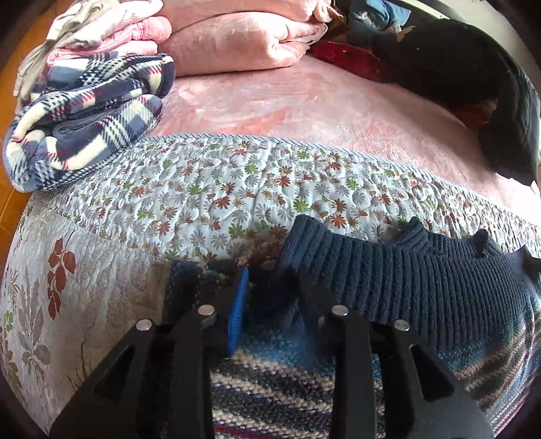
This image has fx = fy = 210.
(1) i need the depth for pixel (268, 214)
Solution: About 17.1 cm.
(2) Pixel (296, 243) is how far from the camera?
Solution: About 13.5 cm.
(3) Ranking pixel (306, 355) and pixel (310, 126) by distance from the camera, which comes out farther?
Solution: Pixel (310, 126).
(4) How far off is pixel (236, 304) from pixel (306, 355)?
Solution: About 5.2 cm.
(5) Figure out the depth difference between pixel (245, 198) and the closer pixel (236, 304)
Solution: About 9.3 cm.
